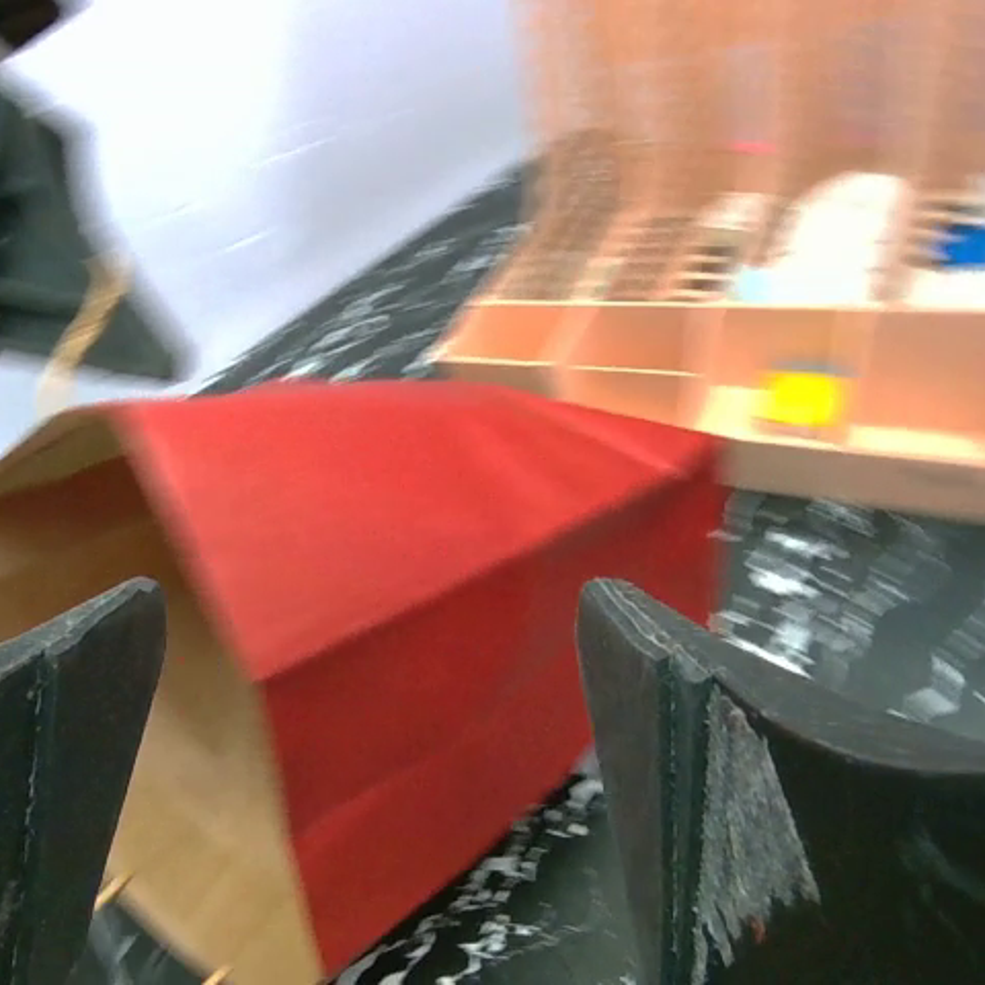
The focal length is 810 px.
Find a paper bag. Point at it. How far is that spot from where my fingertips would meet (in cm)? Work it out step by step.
Where the fingertips would meet: at (372, 591), depth ≈ 14.9 cm
Paper bag: at (370, 553), depth ≈ 25.3 cm
Forward = object depth - fingertip depth = 25.3 - 14.9 = 10.4 cm
Right of the fingertips ≈ -0.6 cm
Down from the fingertips ≈ 0.0 cm
Straight-line distance = √(forward² + right² + down²) = √(10.4² + (-0.6)² + 0.0²) = 10.4 cm
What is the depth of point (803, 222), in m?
0.549
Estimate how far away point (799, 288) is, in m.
0.504
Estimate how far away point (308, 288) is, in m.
0.859
